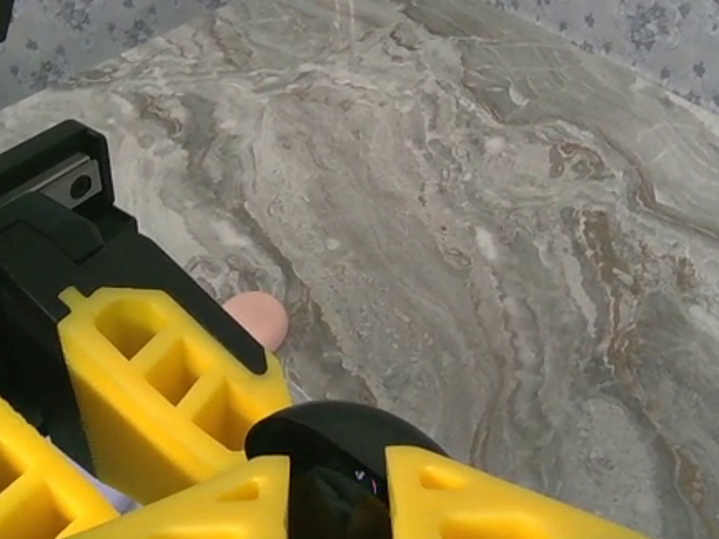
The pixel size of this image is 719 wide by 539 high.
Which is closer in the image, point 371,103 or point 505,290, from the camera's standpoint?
point 505,290

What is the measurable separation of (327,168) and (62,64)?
0.371m

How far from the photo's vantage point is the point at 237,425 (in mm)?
122

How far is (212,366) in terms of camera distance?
4.73 inches

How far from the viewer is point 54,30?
0.673 m

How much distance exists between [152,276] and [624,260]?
0.418 metres

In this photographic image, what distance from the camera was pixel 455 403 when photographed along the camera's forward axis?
41.1 centimetres

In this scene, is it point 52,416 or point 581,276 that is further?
point 581,276

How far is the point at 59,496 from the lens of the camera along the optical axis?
9.9 cm

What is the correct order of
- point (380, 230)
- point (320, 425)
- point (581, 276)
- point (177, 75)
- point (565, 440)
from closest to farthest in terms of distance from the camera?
point (320, 425) < point (565, 440) < point (581, 276) < point (380, 230) < point (177, 75)

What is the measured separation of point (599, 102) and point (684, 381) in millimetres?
279

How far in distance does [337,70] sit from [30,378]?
0.542 m

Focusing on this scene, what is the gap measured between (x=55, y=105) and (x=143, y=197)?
17.7cm

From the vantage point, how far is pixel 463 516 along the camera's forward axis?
0.240 feet

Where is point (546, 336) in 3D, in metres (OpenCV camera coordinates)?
(0.123, 0.044, 0.437)

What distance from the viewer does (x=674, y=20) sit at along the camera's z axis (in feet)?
1.878

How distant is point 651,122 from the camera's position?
1.850 feet

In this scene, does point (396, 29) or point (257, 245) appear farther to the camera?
point (396, 29)

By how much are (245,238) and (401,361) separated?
15.9 cm

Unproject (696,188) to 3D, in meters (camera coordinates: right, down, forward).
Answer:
(0.263, -0.064, 0.515)

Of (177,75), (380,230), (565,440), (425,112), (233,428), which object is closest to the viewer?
(233,428)

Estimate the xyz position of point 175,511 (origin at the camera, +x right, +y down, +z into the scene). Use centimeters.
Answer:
(-2.1, 2.7, 7.4)

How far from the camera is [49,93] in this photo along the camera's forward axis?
629 mm
